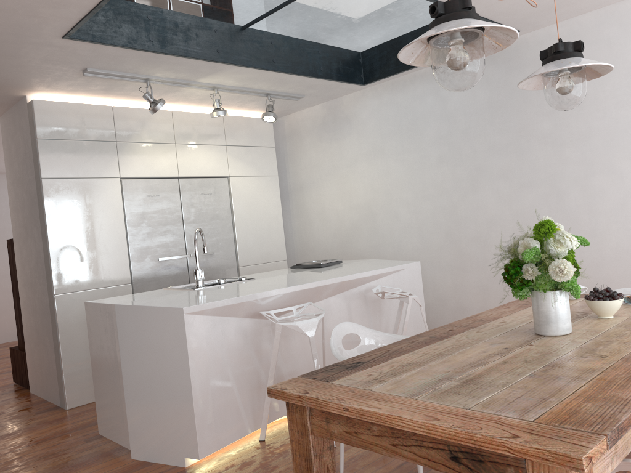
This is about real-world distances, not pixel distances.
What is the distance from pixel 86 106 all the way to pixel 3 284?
4.87m

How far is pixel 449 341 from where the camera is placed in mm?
2098

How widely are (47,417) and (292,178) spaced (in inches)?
132

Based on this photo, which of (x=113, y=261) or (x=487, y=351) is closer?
(x=487, y=351)

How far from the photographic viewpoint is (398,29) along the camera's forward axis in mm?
4590

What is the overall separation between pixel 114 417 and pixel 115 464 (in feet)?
0.94

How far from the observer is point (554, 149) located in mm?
4010

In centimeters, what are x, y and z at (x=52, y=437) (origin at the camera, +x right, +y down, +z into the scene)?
(-177, 135, 367)

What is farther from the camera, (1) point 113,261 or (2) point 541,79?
(1) point 113,261

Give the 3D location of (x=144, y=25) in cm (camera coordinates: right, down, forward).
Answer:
(-113, -139, 360)

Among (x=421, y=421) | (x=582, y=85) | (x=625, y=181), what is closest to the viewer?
(x=421, y=421)

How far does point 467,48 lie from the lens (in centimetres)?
165

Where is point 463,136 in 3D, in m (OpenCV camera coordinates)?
(1.23, -0.83, 4.54)

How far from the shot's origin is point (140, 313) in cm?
305

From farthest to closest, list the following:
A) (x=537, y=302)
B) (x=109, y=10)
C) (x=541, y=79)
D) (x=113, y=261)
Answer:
(x=113, y=261) > (x=109, y=10) > (x=541, y=79) > (x=537, y=302)

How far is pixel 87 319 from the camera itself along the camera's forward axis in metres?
3.47

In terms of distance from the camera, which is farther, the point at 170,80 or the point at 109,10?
the point at 170,80

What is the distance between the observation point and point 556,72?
2249 mm

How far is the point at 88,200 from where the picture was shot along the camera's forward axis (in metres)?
4.49

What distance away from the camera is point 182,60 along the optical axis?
3.90 m

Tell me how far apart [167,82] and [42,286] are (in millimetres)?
1945

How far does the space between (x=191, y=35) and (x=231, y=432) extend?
2.66 metres

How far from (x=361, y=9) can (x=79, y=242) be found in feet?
9.43
